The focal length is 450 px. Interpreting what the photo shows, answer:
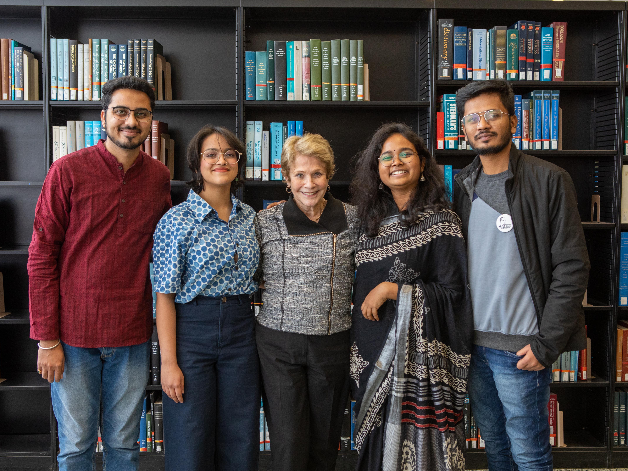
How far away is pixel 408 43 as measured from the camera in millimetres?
2870

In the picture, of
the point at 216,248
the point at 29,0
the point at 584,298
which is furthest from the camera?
the point at 29,0

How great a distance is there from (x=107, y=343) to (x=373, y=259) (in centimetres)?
104

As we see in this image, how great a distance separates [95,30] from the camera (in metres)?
2.81

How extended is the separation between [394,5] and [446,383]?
6.78 feet

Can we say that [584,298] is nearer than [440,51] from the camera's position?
Yes

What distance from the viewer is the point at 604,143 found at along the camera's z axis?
107 inches

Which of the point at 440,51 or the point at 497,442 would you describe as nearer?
the point at 497,442

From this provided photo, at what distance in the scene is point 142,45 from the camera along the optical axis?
2.53 meters

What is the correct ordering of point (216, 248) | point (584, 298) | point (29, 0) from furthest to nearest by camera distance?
1. point (29, 0)
2. point (584, 298)
3. point (216, 248)

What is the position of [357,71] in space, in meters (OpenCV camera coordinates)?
(0.25, -0.93, 2.57)

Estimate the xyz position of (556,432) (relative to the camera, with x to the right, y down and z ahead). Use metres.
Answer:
(1.45, 1.18, 2.69)

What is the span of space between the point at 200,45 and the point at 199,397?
7.16 ft

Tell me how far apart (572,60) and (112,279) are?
2.96m

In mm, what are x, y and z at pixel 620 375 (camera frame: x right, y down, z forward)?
(1798, 821, 2631)

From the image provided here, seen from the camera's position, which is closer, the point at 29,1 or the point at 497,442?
the point at 497,442

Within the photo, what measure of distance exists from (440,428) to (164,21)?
274 centimetres

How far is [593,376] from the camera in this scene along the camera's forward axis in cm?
270

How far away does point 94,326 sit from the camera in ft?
5.46

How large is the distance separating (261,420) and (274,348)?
1283 mm

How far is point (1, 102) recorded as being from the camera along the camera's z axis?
2524 mm

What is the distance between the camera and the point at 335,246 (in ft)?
5.53

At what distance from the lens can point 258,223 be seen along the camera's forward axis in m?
1.78
